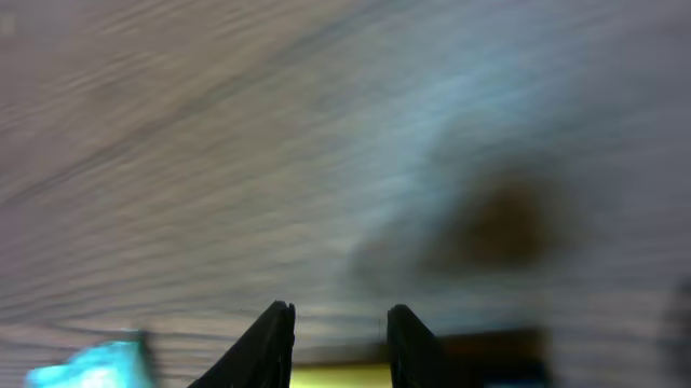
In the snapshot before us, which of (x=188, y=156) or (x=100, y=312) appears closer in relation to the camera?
(x=188, y=156)

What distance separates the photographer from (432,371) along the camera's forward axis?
0.060 metres

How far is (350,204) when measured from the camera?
0.459ft

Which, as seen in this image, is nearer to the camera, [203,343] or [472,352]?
[472,352]

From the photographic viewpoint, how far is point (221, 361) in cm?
6.2

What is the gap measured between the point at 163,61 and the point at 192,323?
5.03 inches

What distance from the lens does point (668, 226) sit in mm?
106

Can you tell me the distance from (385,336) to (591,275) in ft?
0.247

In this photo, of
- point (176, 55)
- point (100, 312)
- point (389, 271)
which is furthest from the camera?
point (100, 312)

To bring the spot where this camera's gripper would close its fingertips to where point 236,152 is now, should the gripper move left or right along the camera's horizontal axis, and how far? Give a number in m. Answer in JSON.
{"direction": "left", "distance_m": 0.047}

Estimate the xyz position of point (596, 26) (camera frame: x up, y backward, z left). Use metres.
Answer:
(0.053, -0.109, -0.080)

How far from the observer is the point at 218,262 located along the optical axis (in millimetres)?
163

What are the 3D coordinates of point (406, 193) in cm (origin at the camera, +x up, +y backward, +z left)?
(0.0, -13.2, -2.4)

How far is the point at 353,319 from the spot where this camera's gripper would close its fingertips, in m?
0.051

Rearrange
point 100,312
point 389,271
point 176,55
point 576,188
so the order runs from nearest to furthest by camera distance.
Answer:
1. point 576,188
2. point 389,271
3. point 176,55
4. point 100,312

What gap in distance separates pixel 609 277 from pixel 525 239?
0.089 ft

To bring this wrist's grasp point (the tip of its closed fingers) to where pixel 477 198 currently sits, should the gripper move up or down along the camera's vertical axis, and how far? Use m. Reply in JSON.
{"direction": "up", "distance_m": 0.033}

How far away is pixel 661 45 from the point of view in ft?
0.342

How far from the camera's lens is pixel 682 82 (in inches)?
4.06

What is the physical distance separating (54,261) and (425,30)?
0.233 m

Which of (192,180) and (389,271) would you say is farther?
(192,180)

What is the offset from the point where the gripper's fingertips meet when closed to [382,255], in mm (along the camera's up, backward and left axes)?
(10, -42, -16)

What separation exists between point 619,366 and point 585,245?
0.041 metres

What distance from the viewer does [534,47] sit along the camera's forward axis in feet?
0.378

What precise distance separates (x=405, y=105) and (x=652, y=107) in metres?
0.076

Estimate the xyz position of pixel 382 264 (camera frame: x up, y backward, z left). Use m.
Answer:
(-0.028, -0.137, -0.016)

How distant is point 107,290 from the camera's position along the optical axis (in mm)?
188
